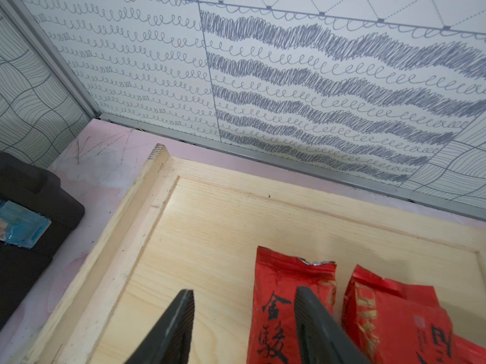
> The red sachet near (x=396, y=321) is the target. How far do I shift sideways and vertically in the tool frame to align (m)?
Move the gripper 0.087 m to the right and 0.032 m down.
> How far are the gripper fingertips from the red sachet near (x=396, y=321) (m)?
The gap is 0.094 m.
